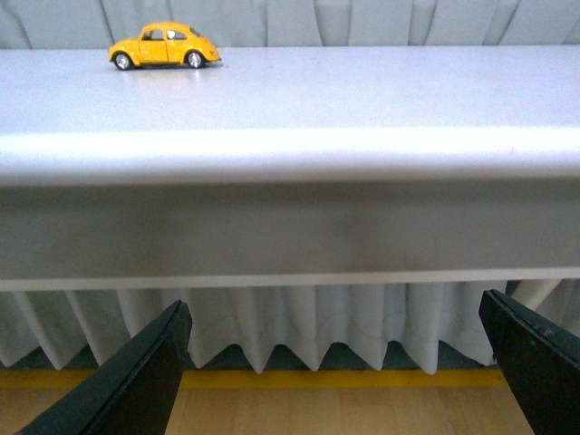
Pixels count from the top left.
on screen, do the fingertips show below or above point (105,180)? below
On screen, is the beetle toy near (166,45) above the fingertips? yes
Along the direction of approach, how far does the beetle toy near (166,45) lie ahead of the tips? 34.0 cm
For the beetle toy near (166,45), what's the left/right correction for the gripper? 13.9 cm left
